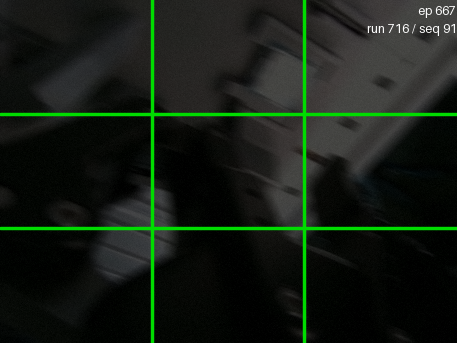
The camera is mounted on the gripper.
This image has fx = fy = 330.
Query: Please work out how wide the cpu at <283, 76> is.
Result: Around 4 cm
